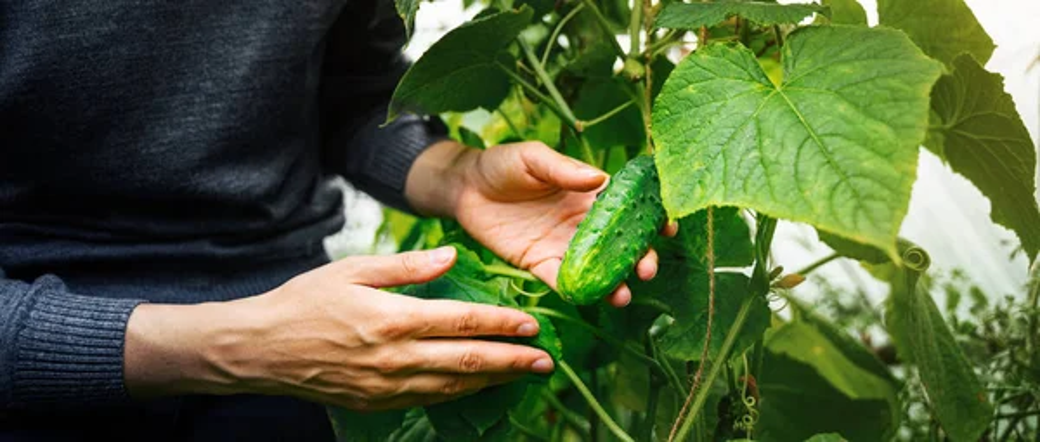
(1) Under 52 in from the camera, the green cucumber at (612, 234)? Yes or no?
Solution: yes
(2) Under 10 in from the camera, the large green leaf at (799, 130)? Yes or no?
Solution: no
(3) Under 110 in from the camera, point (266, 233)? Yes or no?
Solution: yes
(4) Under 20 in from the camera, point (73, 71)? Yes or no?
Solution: no
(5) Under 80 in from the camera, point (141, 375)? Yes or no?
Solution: yes
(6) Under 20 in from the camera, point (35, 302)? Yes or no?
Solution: no
